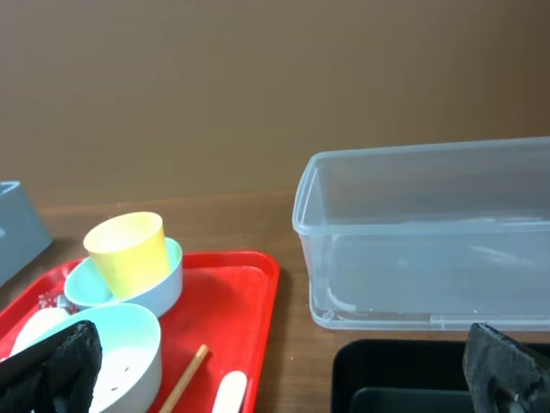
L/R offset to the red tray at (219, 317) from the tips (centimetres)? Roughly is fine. Looks like 6 centimetres to the left.
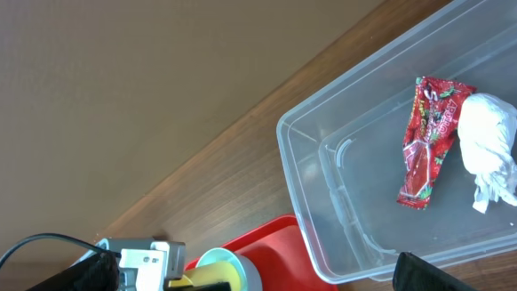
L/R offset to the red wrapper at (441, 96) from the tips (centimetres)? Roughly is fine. Looks like 19 centimetres to the right.
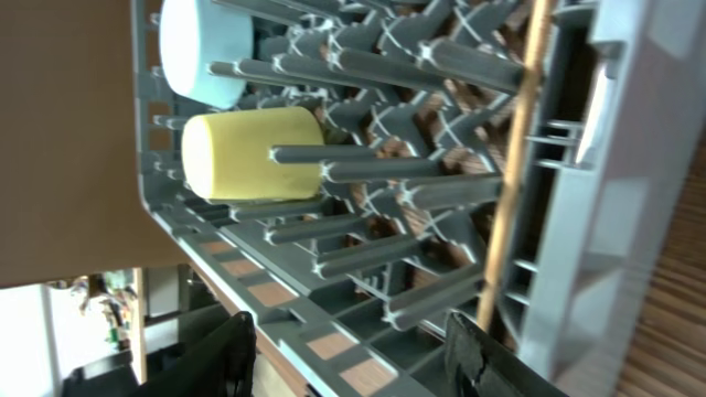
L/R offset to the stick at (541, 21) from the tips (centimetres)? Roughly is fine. Looks like 8 centimetres to the right.
